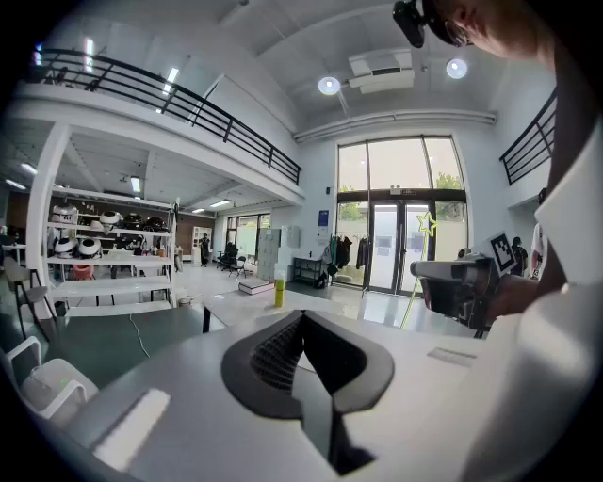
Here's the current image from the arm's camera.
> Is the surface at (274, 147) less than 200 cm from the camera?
no
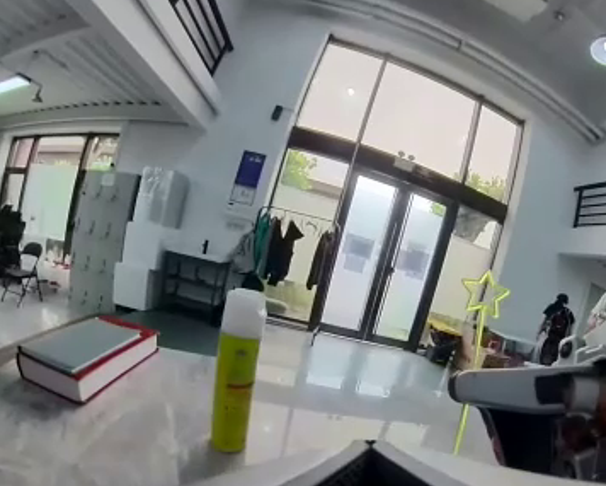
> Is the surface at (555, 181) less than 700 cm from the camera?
yes
